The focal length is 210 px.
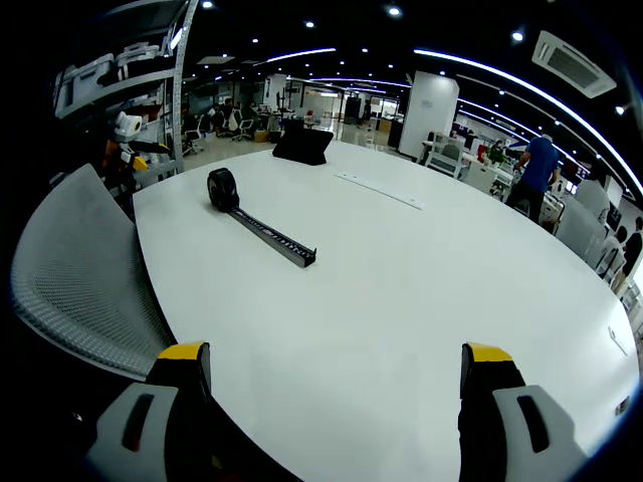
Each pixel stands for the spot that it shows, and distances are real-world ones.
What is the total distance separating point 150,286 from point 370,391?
0.349 meters

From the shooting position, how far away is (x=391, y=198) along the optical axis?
566 millimetres

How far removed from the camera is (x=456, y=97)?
13.157 feet

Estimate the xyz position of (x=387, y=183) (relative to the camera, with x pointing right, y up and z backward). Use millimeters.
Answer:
(189, 208, -665)

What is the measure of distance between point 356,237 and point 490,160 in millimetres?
3483

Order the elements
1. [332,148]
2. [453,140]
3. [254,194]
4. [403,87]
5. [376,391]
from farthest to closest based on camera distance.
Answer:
[403,87] > [453,140] > [332,148] > [254,194] > [376,391]

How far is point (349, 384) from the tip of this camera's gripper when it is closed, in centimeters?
9.8

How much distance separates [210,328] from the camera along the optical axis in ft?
0.688

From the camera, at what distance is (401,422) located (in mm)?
149

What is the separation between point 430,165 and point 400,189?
98.24 inches

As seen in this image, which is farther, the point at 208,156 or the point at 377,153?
the point at 208,156

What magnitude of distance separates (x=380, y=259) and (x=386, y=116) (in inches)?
260.40

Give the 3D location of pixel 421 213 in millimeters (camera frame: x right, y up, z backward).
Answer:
(239, 86, -518)

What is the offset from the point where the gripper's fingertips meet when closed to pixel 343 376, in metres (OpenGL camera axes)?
(0.009, -0.072, -0.065)

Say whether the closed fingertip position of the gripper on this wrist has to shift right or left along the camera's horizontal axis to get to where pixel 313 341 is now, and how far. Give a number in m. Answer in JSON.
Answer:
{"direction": "left", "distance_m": 0.022}

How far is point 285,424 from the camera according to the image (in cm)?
14.2

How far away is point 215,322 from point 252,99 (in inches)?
264.91

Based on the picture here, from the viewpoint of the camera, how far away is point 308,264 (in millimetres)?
317

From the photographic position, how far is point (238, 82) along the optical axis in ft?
14.532

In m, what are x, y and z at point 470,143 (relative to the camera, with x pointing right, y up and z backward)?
(3.988, 2.931, -4.565)

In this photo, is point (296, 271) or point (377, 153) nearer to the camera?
point (296, 271)

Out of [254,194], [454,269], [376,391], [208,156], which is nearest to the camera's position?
[376,391]

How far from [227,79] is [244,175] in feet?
20.785

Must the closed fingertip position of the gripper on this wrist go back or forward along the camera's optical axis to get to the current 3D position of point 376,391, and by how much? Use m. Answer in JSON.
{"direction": "forward", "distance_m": 0.053}

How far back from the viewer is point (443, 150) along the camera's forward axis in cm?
248.9

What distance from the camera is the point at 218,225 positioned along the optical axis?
37.6 centimetres

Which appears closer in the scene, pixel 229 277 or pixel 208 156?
pixel 229 277
